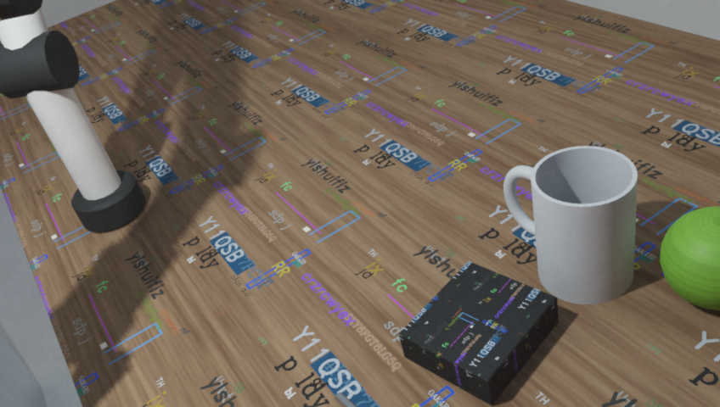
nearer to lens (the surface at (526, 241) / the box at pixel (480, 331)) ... the box at pixel (480, 331)
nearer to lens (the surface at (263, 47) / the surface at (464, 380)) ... the surface at (464, 380)
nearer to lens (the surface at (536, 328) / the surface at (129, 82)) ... the surface at (536, 328)
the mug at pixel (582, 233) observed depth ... 46.8 cm
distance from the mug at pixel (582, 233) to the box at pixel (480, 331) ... 9.7 cm
